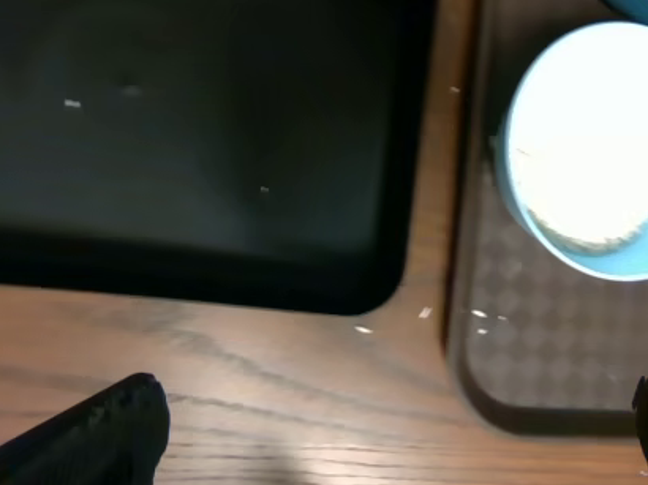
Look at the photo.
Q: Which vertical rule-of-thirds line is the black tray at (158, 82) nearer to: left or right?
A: left
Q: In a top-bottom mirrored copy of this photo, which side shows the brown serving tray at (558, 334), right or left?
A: right
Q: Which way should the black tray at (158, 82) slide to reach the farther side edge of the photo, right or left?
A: right
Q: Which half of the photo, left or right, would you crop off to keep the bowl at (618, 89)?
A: left
